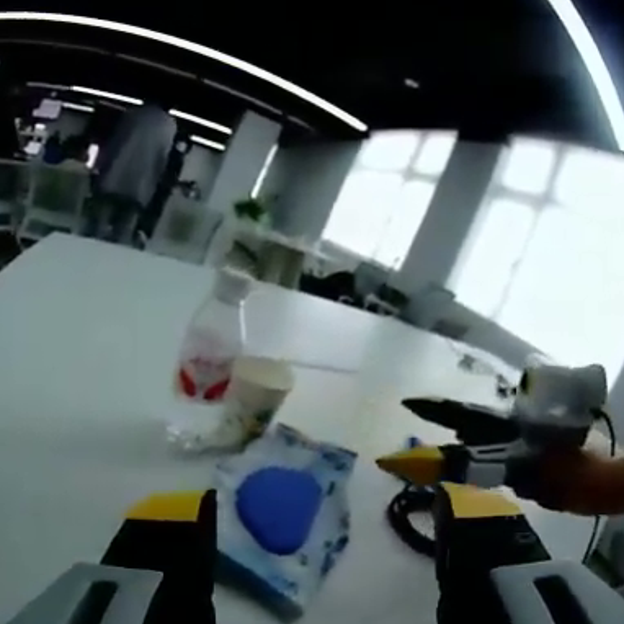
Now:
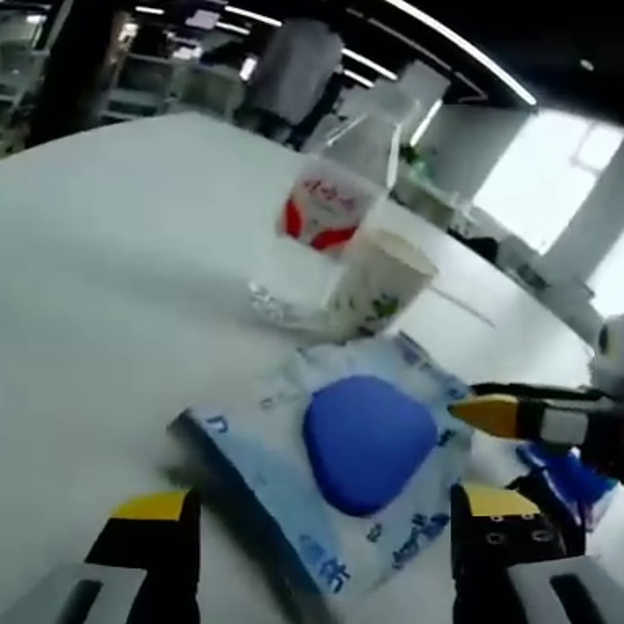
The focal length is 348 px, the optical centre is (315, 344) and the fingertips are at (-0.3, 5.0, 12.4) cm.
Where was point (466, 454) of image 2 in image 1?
[349, 493]
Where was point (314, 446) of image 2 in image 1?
[249, 523]
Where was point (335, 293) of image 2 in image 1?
[225, 415]
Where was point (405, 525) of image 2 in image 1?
[321, 550]
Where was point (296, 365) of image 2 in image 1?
[220, 477]
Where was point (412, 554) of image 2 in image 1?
[331, 565]
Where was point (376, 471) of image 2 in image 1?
[290, 524]
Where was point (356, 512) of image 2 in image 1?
[287, 551]
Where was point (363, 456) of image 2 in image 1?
[279, 518]
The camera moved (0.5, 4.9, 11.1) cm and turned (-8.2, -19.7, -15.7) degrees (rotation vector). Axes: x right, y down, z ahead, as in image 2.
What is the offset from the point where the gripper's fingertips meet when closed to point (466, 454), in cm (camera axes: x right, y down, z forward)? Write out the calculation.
Same point in image 1: (349, 493)
Lens distortion: too large to triangulate
Depth ≈ 22.4 cm
Right of the camera ≈ 10.8 cm
Down from the camera ≈ 8.0 cm
From the fingertips = (right, down, depth) - fingertips = (10.8, 8.0, 22.4) - (-0.3, 5.0, 12.4) = (11.1, 3.0, 10.0) cm
Would the fingertips close on that exact spot? no
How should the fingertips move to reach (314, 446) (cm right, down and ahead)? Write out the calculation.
Same point in image 1: (249, 523)
Lens distortion: too large to triangulate
Depth ≈ 16.5 cm
Right of the camera ≈ -0.1 cm
Down from the camera ≈ 5.0 cm
From the fingertips = (right, down, depth) - fingertips = (-0.1, 5.0, 16.5) - (-0.3, 5.0, 12.4) = (0.2, 0.0, 4.1) cm
Would the fingertips close on that exact spot? no
